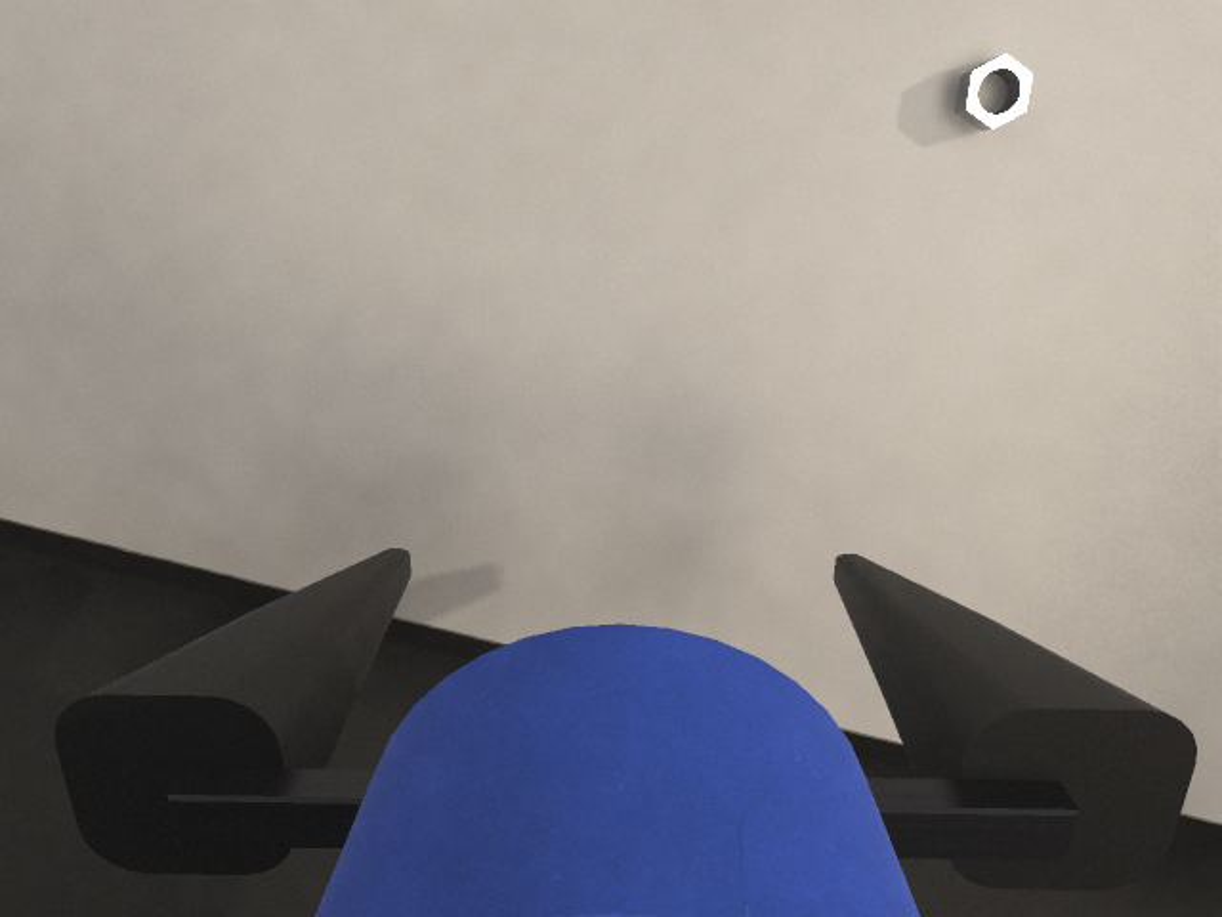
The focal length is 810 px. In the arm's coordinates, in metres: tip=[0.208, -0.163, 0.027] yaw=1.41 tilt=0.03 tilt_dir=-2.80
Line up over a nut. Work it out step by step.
Nut: at (1014, 92)
Spot straight below the gripper: (625, 491)
Offset right in the image ≈ 0.083 m
Offset up in the image ≈ 0.094 m
Image right, in the arm's axes = (cos(yaw), sin(yaw)) = (cos(1.41), sin(1.41)) = (0.160, 0.987)
Image up, in the arm's axes = (-sin(yaw), cos(yaw)) = (-0.987, 0.160)
Move = offset right × image right + offset up × image up = 0.083 × (0.160, 0.987) + 0.094 × (-0.987, 0.160) = (-0.079, 0.097) m
Target = tip + move = (0.208, -0.163) + (-0.079, 0.097) = (0.129, -0.066) m
Length of the move = √((-0.079)² + 0.097²) = 0.125 m
Lined up before moving (within 0.02 m)? 0.125 ≥ 0.02, so no
